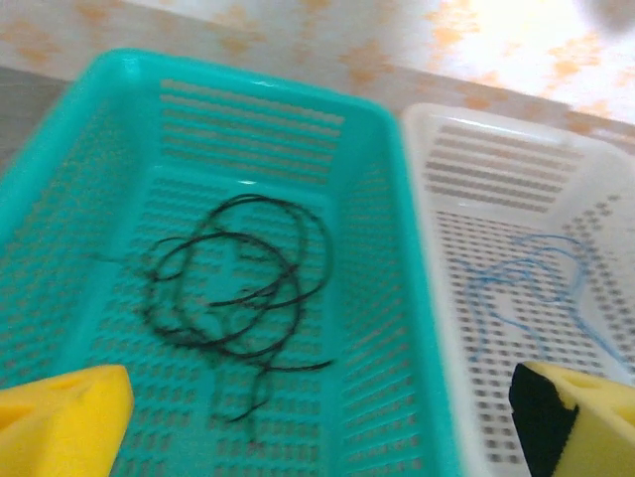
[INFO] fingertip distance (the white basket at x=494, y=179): 40.3 centimetres
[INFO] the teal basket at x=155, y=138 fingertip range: 33.2 centimetres
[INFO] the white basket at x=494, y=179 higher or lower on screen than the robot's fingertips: higher
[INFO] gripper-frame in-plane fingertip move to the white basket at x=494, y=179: right by 19.4 centimetres / down by 5.5 centimetres
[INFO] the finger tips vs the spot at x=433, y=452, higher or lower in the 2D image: higher
